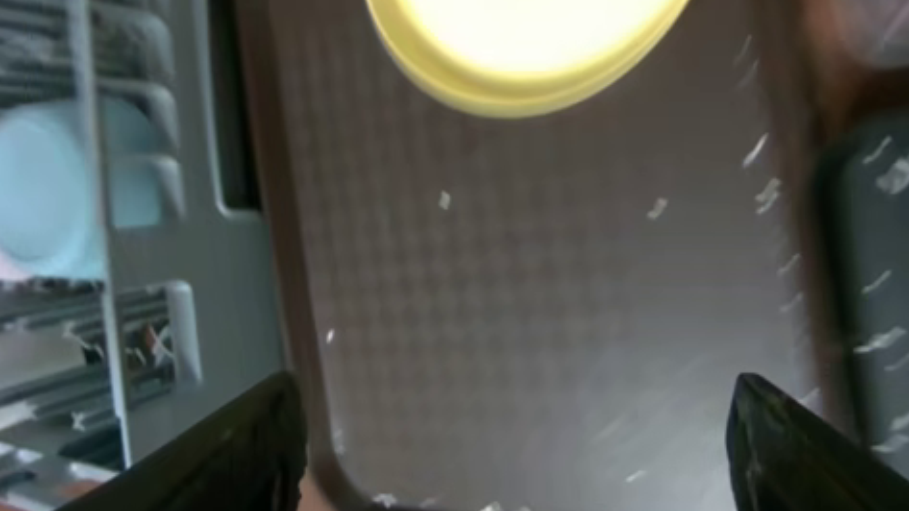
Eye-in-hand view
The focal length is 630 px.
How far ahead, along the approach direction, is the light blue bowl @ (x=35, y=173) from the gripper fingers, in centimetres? 25.2 cm
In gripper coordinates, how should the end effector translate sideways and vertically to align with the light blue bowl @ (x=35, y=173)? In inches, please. Left 10.7 in; down 2.4 in
